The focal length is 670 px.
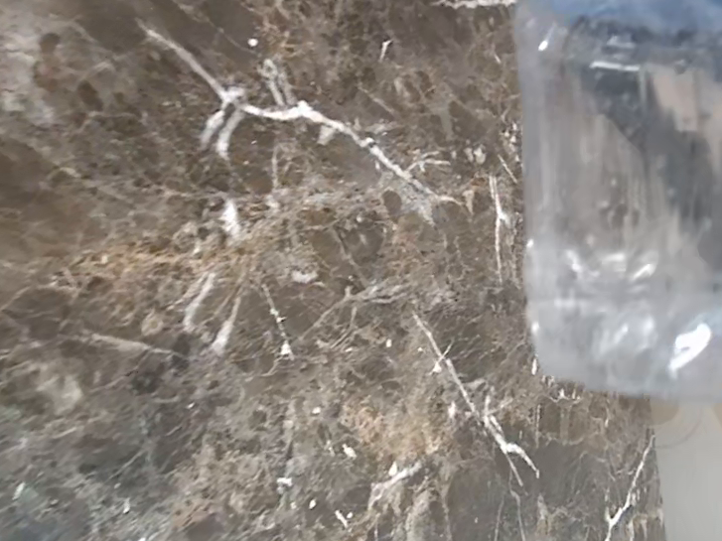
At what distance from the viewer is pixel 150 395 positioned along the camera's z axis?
24.2 cm

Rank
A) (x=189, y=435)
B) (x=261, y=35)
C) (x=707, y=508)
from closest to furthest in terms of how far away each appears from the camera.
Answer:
(x=189, y=435), (x=261, y=35), (x=707, y=508)

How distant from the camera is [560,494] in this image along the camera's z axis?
1.609 feet

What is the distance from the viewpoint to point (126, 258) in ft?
0.78

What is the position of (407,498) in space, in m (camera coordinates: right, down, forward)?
(0.025, 0.108, 0.351)

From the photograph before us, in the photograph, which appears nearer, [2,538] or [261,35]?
[2,538]

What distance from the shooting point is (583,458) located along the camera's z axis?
0.53m

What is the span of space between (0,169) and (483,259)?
0.971 ft

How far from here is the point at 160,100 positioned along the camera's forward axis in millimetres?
253

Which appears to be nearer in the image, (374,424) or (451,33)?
(374,424)

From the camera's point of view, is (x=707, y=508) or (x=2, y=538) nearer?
(x=2, y=538)

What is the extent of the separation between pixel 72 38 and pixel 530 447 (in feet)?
1.21

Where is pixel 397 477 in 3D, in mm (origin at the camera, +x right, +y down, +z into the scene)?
(19, 96, 346)

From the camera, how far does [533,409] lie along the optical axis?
0.47 m

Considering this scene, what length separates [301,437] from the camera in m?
0.30

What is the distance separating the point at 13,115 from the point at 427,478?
0.26 meters

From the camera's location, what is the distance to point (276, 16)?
303 mm

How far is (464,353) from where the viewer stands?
0.41 m

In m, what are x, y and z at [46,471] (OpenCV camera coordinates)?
(-0.096, 0.056, 0.213)

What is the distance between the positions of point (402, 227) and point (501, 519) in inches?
7.29

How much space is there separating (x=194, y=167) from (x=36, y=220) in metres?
0.06

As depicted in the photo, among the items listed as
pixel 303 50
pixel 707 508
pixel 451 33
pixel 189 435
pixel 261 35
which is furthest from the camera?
pixel 707 508

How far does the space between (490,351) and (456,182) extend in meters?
0.10
